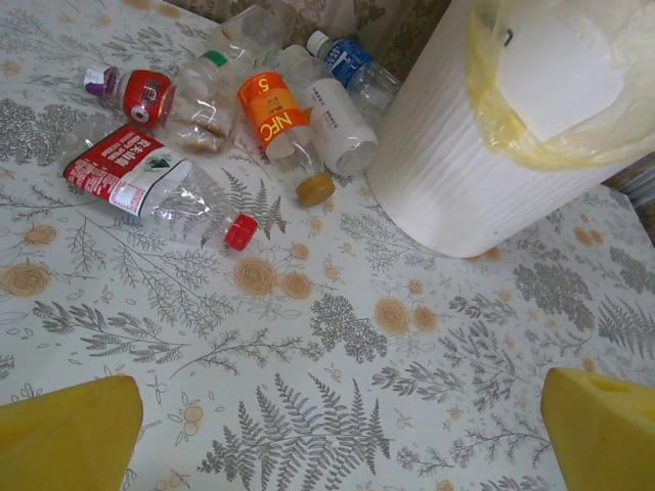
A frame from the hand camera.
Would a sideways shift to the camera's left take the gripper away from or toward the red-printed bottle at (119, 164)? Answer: toward
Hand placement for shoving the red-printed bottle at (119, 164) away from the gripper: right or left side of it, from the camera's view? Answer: right
